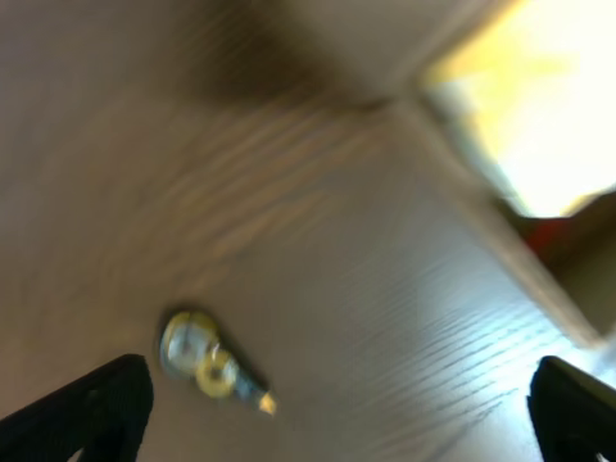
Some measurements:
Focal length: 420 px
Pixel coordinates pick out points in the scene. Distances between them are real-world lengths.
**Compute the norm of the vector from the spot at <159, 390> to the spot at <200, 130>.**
195 mm.

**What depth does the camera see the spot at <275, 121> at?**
273 mm.

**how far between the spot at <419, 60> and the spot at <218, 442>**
302 mm.

